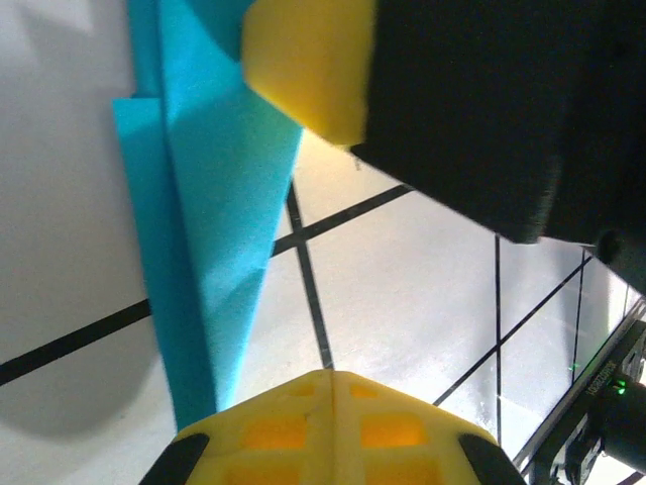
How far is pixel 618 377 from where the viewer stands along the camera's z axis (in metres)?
0.32

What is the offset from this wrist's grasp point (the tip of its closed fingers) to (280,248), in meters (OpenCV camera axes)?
(-0.012, -0.033, 0.013)

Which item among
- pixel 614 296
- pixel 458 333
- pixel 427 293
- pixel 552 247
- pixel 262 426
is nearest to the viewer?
pixel 262 426

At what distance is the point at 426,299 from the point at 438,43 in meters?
0.11

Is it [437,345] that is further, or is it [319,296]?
[437,345]

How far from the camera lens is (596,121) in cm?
6.4

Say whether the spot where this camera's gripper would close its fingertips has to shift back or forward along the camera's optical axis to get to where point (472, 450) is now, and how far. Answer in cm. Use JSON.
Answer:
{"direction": "back", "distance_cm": 3.4}

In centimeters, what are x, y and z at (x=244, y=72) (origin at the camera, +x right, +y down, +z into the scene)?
(-1.7, -3.8, 8.7)

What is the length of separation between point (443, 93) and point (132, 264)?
0.226 ft

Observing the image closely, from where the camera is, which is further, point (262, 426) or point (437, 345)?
point (437, 345)

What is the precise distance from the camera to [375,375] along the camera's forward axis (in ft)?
0.47

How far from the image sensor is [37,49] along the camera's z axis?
0.221 ft

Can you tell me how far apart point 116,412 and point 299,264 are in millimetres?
56

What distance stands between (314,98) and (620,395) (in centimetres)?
36.2

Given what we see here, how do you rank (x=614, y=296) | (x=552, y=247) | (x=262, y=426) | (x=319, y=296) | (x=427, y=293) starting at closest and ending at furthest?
(x=262, y=426), (x=319, y=296), (x=427, y=293), (x=552, y=247), (x=614, y=296)

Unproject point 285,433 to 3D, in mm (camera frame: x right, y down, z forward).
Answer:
(-7, 35, 73)

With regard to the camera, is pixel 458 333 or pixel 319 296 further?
pixel 458 333

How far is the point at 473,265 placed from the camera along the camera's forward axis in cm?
16.9

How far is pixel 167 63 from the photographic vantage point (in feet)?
0.26

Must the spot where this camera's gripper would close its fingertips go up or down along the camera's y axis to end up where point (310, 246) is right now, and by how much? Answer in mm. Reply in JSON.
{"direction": "up", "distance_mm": 34}

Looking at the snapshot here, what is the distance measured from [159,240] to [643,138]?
9.0cm

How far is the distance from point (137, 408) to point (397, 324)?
0.09 metres

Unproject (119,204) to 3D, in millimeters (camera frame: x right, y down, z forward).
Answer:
(-41, -8, 80)

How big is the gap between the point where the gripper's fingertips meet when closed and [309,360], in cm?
2.9

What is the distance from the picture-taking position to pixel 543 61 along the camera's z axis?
0.181ft

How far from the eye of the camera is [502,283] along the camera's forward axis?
0.621ft

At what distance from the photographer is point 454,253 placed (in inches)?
6.25
